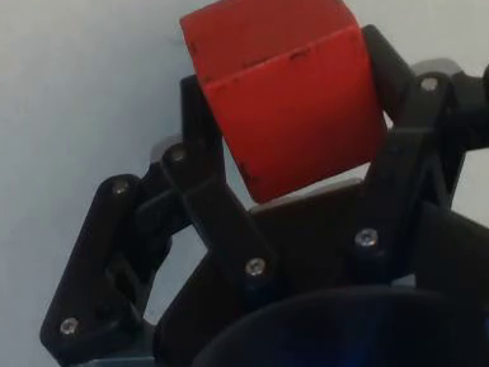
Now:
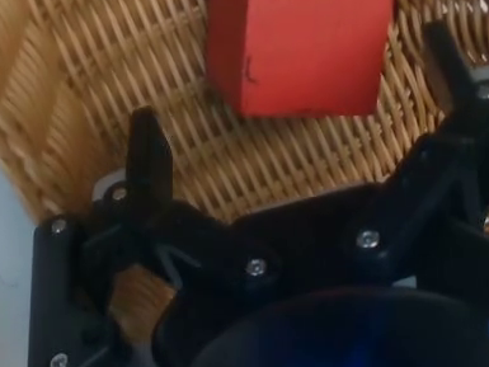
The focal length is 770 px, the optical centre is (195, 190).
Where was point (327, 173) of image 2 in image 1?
out of view
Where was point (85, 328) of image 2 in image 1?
moved
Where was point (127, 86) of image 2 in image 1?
out of view
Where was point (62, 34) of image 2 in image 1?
out of view
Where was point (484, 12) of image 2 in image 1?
out of view
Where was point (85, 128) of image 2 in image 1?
out of view
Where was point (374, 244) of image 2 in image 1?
moved
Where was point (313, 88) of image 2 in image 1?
out of view
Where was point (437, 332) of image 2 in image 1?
on the gripper
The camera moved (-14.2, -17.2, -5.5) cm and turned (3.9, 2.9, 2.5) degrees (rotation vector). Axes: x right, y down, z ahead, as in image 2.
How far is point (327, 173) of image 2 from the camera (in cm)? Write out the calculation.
Match in image 1: out of view, so can't triangulate
Depth ≈ 33.1 cm
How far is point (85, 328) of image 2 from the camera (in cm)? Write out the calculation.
Match in image 1: it moved, so can't triangulate
Depth ≈ 15.5 cm
